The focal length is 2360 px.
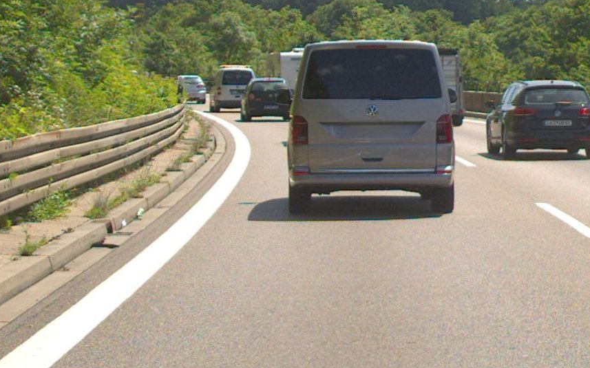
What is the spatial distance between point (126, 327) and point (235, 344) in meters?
1.28

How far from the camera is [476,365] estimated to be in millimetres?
12544

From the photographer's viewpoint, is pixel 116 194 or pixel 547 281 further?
pixel 116 194

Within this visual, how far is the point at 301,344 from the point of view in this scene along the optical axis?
13.6m

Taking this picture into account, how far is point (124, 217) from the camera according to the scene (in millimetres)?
23812

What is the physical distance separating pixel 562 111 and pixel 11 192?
23.5m

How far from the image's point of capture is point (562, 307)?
51.3 ft

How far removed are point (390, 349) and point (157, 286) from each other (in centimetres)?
431

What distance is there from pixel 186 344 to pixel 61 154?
10186mm

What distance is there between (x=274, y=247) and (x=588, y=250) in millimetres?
2822

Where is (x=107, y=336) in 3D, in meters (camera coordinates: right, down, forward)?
(-1.12, 0.90, 14.15)

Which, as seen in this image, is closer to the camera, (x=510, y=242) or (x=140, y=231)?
(x=510, y=242)

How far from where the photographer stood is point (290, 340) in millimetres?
13749

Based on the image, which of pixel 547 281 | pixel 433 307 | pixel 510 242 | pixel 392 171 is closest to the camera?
pixel 433 307

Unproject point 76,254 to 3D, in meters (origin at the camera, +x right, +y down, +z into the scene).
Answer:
(-1.76, 0.56, 19.11)

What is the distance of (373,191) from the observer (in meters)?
25.6

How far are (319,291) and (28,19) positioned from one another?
71.9ft

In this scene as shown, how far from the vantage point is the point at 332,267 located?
61.9 feet

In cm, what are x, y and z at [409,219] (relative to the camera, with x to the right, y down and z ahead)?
(123, 38, 2545)

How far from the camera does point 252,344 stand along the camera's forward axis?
13647mm

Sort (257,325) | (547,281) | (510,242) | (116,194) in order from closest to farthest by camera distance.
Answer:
(257,325), (547,281), (510,242), (116,194)

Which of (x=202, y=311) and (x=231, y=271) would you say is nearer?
(x=202, y=311)

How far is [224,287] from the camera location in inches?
684
